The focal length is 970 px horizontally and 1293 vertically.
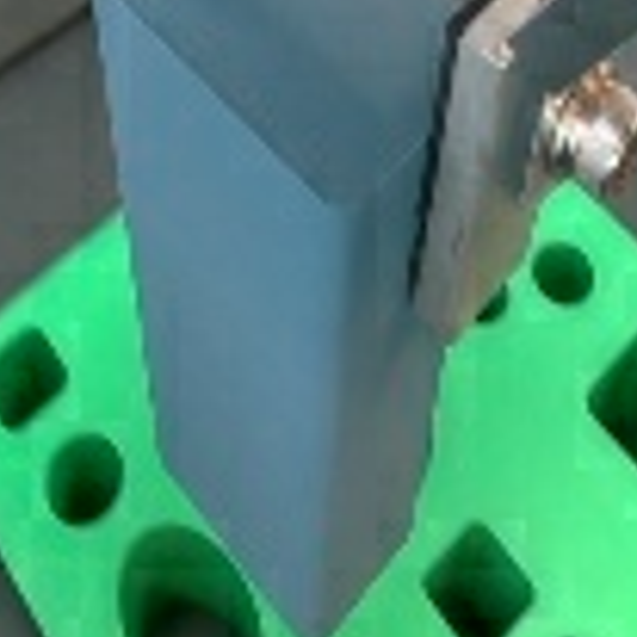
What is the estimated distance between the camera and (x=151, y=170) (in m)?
0.154

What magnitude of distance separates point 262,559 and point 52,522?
13.4 cm

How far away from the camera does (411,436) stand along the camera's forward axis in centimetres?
17.7

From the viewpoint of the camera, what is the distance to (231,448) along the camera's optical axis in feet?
0.604

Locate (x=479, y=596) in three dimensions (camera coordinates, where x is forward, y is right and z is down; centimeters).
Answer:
(34.0, 5.6, 7.3)

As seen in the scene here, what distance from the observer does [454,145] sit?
12.1 cm

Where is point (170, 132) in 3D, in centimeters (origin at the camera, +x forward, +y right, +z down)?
(14.2, -2.2, -2.0)

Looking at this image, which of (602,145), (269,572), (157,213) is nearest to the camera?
(602,145)

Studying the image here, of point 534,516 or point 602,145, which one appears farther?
point 534,516

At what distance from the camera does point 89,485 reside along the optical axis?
34.6cm

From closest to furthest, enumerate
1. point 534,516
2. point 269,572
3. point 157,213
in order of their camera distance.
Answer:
1. point 157,213
2. point 269,572
3. point 534,516

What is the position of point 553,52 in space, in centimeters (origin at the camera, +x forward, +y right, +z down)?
(11.3, 2.7, -2.3)

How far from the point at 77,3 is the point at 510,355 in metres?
0.265

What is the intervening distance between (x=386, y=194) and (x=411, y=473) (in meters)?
0.073

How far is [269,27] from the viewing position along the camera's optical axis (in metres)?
0.133

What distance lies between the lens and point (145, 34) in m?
0.134

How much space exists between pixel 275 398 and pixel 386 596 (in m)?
0.156

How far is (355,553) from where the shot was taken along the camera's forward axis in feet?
0.624

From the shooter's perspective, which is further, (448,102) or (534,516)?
(534,516)

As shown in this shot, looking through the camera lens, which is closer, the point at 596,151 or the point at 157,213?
the point at 596,151

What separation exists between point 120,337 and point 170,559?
0.062 meters

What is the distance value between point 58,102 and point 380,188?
1.210 ft

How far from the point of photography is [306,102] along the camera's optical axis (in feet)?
0.419
